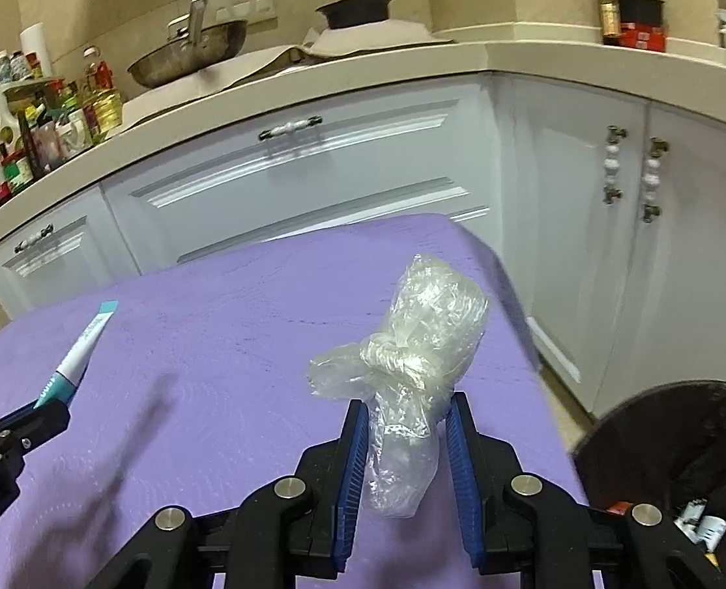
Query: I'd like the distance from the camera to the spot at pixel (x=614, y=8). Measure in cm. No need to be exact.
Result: about 60 centimetres
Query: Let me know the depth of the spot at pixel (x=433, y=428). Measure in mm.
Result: about 106 millimetres
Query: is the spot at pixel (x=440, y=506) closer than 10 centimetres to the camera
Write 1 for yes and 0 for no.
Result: 0
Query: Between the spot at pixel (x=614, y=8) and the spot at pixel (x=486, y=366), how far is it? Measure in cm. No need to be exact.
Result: about 94 centimetres
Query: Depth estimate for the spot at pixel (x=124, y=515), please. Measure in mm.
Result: about 189 millimetres
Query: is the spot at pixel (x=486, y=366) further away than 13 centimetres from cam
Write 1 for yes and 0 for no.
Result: 1
